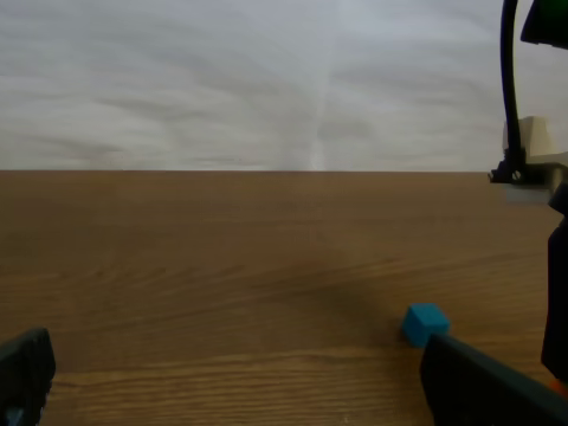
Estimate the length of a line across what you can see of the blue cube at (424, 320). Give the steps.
Physical span ≈ 3.8 cm
Edge pixels: (405, 333), (441, 310)
Span in pixels = √((441 − 405)² + (333 − 310)²) = 43 px
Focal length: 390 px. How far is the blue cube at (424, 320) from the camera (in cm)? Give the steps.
Distance from the camera = focal length × physical span / span in pixels = 390 × 3.8 / 43 = 34.5 cm
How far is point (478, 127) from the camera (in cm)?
69.7
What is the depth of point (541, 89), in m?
0.675
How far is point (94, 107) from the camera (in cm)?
57.9
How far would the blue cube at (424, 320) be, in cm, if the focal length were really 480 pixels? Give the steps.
Distance from the camera = focal length × physical span / span in pixels = 480 × 3.8 / 43 = 42.4 cm
